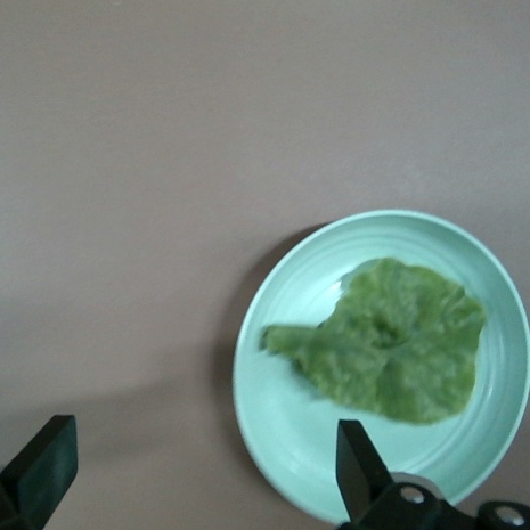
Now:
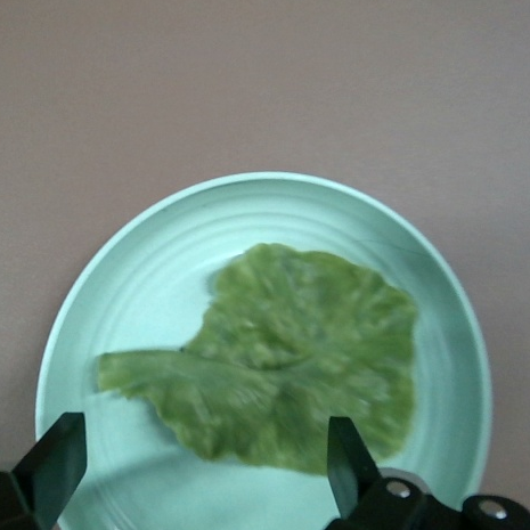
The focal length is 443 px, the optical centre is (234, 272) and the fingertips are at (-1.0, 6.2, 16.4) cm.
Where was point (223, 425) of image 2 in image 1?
[349, 381]
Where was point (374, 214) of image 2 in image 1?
[466, 244]
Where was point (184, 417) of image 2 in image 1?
[324, 373]
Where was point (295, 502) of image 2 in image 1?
[381, 438]
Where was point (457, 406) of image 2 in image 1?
[504, 386]
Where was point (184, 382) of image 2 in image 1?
[325, 350]
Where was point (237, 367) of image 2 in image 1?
[361, 344]
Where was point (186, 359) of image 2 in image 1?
[325, 334]
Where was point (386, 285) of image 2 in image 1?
[466, 295]
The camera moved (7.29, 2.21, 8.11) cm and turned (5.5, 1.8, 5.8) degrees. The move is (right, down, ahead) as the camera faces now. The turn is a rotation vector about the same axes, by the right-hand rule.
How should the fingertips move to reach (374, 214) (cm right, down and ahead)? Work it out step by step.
Match in image 1: (466, 244)
Lens distortion: small
Corrected for the turn = (466, 244) rotated by (-5.5, -1.8, -5.8) degrees = (446, 264)
Parallax in x = 446 - 374 = 72 px
Pixels from centre = 446 - 234 = 212 px
Depth = (focal length × move right - pixels from centre × move ahead) / parallax = (443 × 7.29 - 212 × 8.11) / 72 = (3229.47 - 1719.32) / 72 = 1510.15 / 72 = 21.0 cm
Right of the camera = (x - centre x) × depth / focal length = (374 - 234) × 21.0 / 443 = 6.6 cm
Down from the camera = (y - centre y) × depth / focal length = (214 - 272) × 21.0 / 443 = -2.7 cm
From the fingertips = (right, down, depth) - fingertips = (6.6, -2.7, 21.0) - (-1.0, 6.2, 16.4) = (7.6, -8.9, 4.6) cm
If I closed now, would that point be between the fingertips? no
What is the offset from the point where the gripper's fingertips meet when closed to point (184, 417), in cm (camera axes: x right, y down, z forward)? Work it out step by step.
Match in image 1: (324, 373)
Lens distortion: small
Corrected for the turn = (324, 373) rotated by (-5.5, -1.8, -5.8) degrees = (324, 409)
Parallax in x = 324 - 184 = 140 px
Pixels from centre = 324 - 234 = 90 px
Depth = (focal length × move right - pixels from centre × move ahead) / parallax = (443 × 7.29 - 90 × 8.11) / 140 = (3229.47 - 729.9) / 140 = 2499.57 / 140 = 17.9 cm
Right of the camera = (x - centre x) × depth / focal length = (184 - 234) × 17.9 / 443 = -2.0 cm
Down from the camera = (y - centre y) × depth / focal length = (417 - 272) × 17.9 / 443 = 5.9 cm
From the fingertips = (right, down, depth) - fingertips = (-2.0, 5.9, 17.9) - (-1.0, 6.2, 16.4) = (-1.0, -0.3, 1.5) cm
If I closed now, would that point be between the fingertips? maybe
